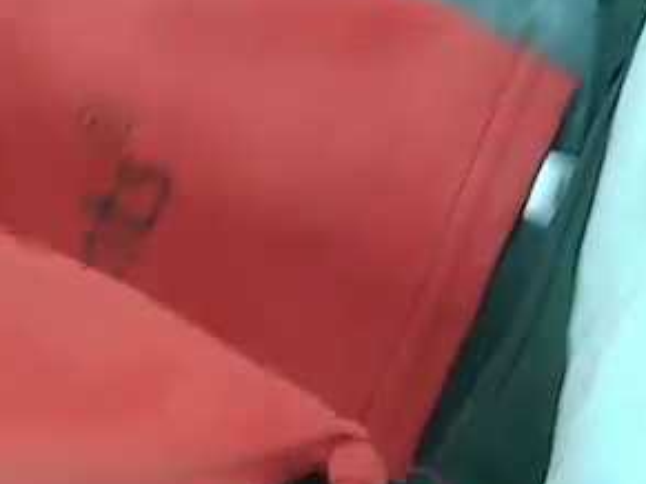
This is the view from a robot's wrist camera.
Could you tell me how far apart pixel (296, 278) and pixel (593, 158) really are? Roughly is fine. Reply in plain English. ~75 millimeters
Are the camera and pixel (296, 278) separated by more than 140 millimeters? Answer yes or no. yes
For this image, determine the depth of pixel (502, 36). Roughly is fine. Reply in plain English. Estimated at 259 millimeters.
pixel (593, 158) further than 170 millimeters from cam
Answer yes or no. yes
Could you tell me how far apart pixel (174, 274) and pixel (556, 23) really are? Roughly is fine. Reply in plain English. About 118 millimeters apart.
